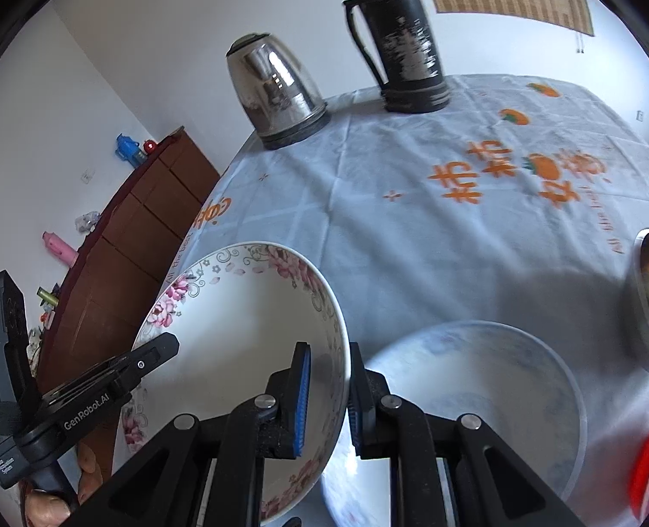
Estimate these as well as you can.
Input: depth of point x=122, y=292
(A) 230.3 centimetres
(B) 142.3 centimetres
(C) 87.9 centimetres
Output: B
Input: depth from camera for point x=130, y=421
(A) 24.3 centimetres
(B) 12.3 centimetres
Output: B
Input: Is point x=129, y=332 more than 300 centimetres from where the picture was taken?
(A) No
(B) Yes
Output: A
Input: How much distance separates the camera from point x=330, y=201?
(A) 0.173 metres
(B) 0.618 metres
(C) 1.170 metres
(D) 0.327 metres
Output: D
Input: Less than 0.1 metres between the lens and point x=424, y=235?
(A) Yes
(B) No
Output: B
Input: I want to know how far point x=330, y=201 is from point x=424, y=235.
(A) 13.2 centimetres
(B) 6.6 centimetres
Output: A
